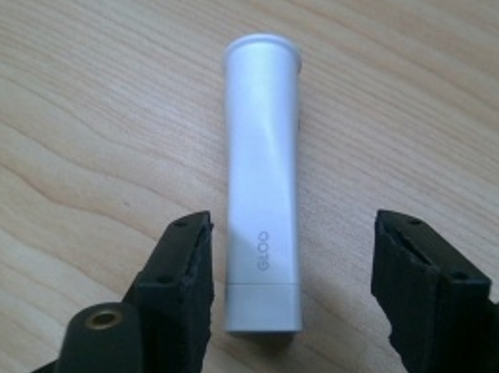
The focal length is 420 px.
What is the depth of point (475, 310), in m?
0.068
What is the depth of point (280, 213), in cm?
11.3
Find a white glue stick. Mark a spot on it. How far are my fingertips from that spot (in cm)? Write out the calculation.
Where the fingertips would meet: pixel (292, 238), depth ≈ 11.2 cm
White glue stick: pixel (264, 194), depth ≈ 11.4 cm
Ahead = object depth - fingertip depth = 11.4 - 11.2 = 0.2 cm
Right of the fingertips ≈ -0.7 cm
Down from the fingertips ≈ -1.2 cm
Distance = sqrt(ahead^2 + right^2 + down^2) = sqrt(0.2^2 + (-0.7)^2 + (-1.2)^2) = 1.4 cm
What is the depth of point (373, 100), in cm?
15.2
